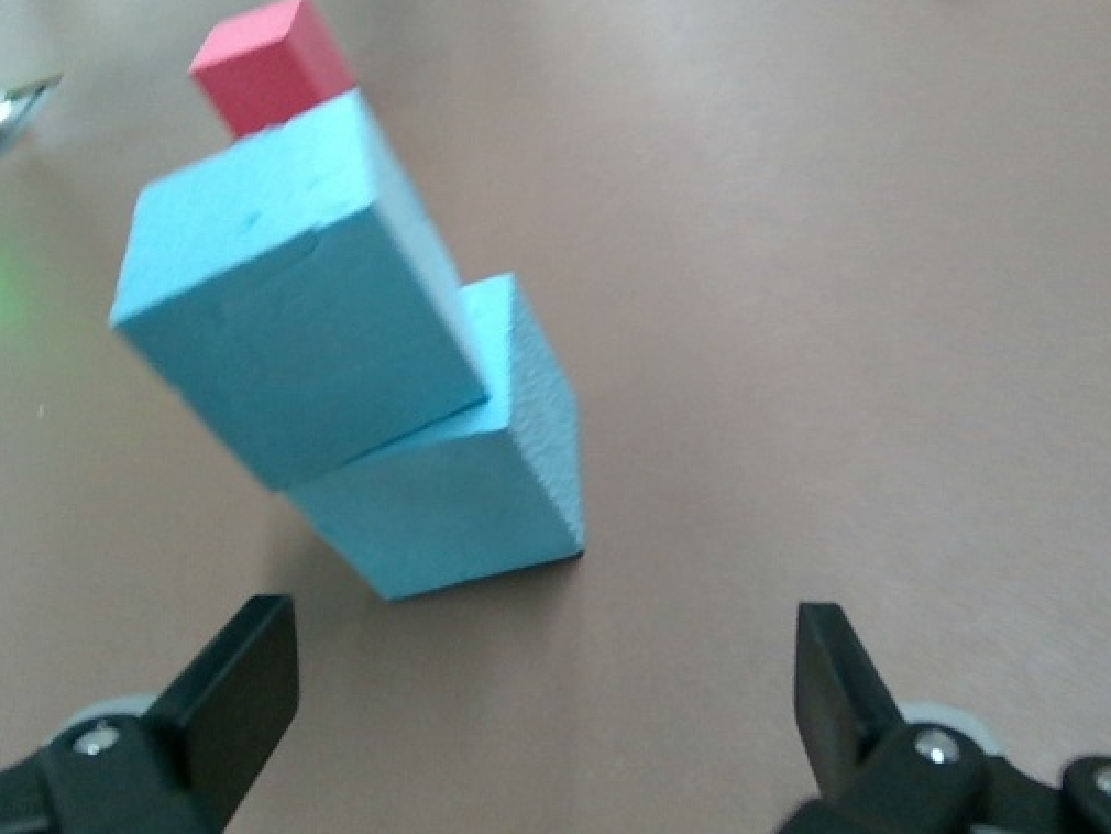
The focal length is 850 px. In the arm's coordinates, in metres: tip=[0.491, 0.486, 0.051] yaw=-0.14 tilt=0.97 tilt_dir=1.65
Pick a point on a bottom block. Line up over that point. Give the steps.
Bottom block: pixel (467, 478)
Where the gripper would land: (641, 733)
Gap right in the picture ≈ -0.033 m
Gap up in the picture ≈ 0.053 m
Picture right, in the arm's axes = (cos(yaw), sin(yaw)) = (cos(-0.14), sin(-0.14)) = (0.990, -0.140)
Picture up, in the arm's axes = (-sin(yaw), cos(yaw)) = (0.140, 0.990)
Move = gap right × picture right + gap up × picture up = -0.033 × (0.990, -0.140) + 0.053 × (0.140, 0.990) = (-0.025, 0.057) m
New position = tip + move = (0.491, 0.486) + (-0.025, 0.057) = (0.466, 0.543) m
Distance to move = √((-0.025)² + 0.057²) = 0.062 m
Lined up before the move (within 0.02 m)? 0.062 ≥ 0.02, so no
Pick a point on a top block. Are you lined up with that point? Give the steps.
Top block: pixel (295, 289)
Where the gripper would land: (641, 733)
Gap right in the picture ≈ -0.041 m
Gap up in the picture ≈ 0.054 m
Picture right, in the arm's axes = (cos(yaw), sin(yaw)) = (cos(-0.14), sin(-0.14)) = (0.990, -0.140)
Picture up, in the arm's axes = (-sin(yaw), cos(yaw)) = (0.140, 0.990)
Move = gap right × picture right + gap up × picture up = -0.041 × (0.990, -0.140) + 0.054 × (0.140, 0.990) = (-0.033, 0.059) m
New position = tip + move = (0.491, 0.486) + (-0.033, 0.059) = (0.458, 0.545) m
Distance to move = √((-0.033)² + 0.059²) = 0.068 m
Lined up (within 0.02 m)? 0.068 ≥ 0.02, so no
